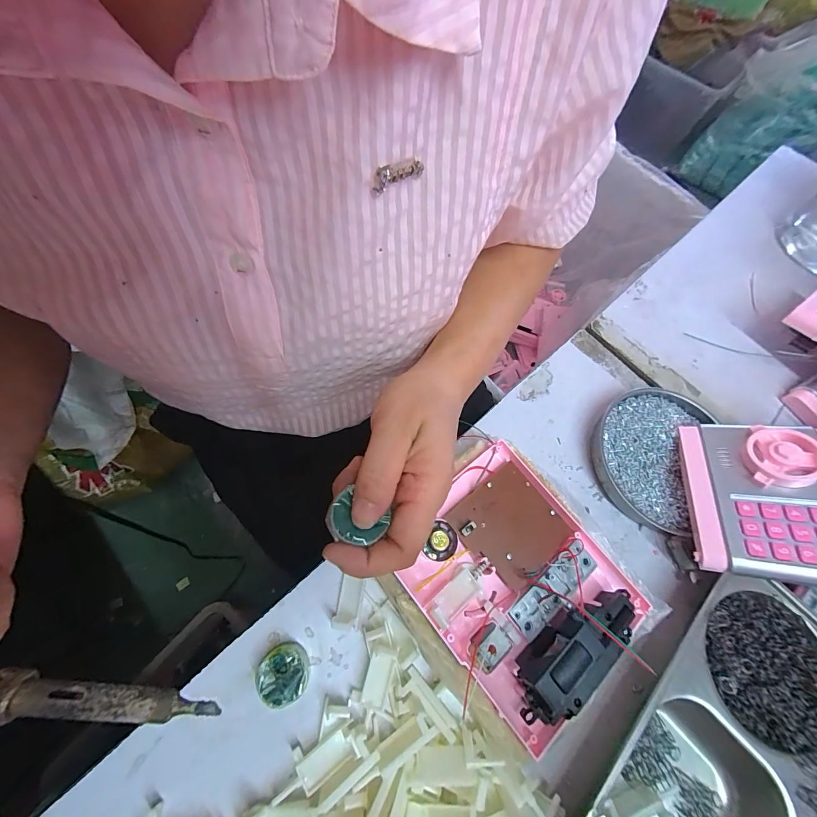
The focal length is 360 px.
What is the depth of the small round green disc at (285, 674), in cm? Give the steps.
Opposite edges: (282, 641), (282, 708)
Real span ≈ 4.6 cm
Span in pixels = 708 - 641 = 67 px
Distance from the camera = focal length · real span / span in pixels = 360 · 4.6 / 67 = 24.7 cm
